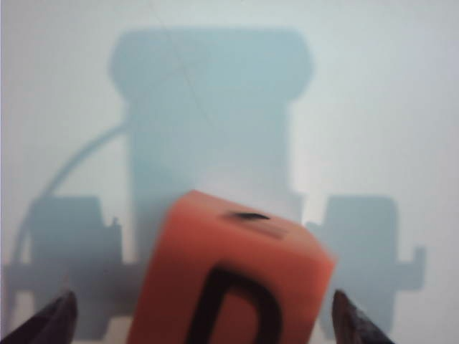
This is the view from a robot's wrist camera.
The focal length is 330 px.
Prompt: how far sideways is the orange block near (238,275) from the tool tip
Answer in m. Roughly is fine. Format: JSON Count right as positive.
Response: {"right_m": 0.01}

